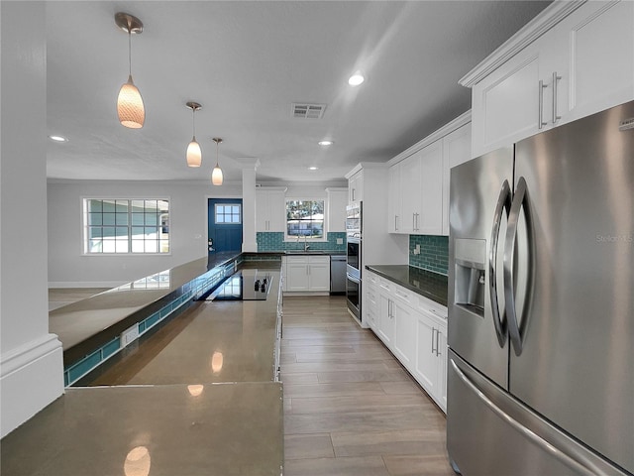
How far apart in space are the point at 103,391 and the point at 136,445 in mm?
258

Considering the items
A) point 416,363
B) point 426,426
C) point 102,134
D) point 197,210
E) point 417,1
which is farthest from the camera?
point 197,210

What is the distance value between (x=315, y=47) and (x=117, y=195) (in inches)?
277

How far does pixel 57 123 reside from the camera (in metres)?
3.03

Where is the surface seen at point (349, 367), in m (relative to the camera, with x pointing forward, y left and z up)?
(2.98, -0.32, -1.28)

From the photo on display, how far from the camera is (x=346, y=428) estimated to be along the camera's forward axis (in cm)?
205

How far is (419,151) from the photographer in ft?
10.5

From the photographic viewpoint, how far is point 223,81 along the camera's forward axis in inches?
82.7

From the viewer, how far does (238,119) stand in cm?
283

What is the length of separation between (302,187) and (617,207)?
6.15 m

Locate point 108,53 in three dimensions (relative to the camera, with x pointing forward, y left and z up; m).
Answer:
(1.76, 1.22, 1.08)

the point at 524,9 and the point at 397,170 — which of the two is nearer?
the point at 524,9

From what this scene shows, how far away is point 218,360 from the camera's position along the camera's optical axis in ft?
3.54

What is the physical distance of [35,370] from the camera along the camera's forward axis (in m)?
0.64

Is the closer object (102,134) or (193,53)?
(193,53)

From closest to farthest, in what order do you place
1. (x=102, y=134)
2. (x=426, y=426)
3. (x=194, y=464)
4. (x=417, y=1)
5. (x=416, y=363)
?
1. (x=194, y=464)
2. (x=417, y=1)
3. (x=426, y=426)
4. (x=416, y=363)
5. (x=102, y=134)

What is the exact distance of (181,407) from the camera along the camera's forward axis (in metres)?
0.67

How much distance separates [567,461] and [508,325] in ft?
1.49

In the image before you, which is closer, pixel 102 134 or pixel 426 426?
pixel 426 426

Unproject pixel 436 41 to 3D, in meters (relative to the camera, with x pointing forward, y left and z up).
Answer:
(1.63, -0.65, 1.07)

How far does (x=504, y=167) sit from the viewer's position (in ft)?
4.27

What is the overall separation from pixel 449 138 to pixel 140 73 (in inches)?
95.2

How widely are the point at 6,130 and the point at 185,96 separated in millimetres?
2000
